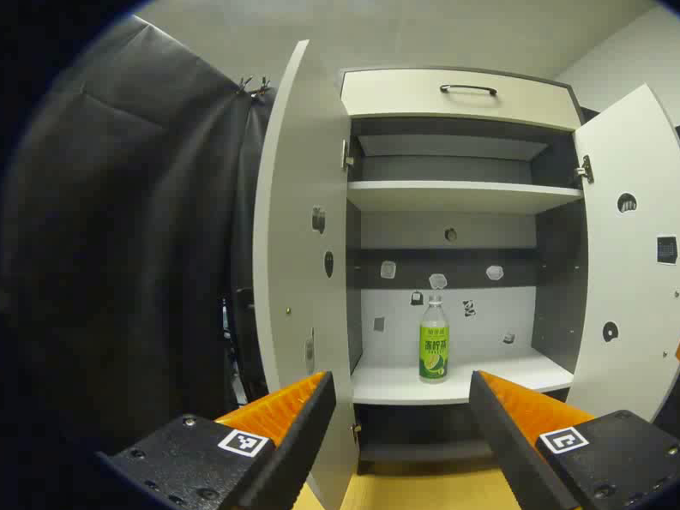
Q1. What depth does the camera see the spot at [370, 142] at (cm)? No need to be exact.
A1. 61 centimetres

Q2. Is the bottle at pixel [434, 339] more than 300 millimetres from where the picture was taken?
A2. yep

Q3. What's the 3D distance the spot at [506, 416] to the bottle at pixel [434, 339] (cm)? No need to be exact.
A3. 44 centimetres

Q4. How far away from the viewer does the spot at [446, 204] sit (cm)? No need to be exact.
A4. 57 centimetres

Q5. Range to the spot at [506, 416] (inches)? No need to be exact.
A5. 3 inches

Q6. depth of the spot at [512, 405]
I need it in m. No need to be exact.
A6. 0.09 metres

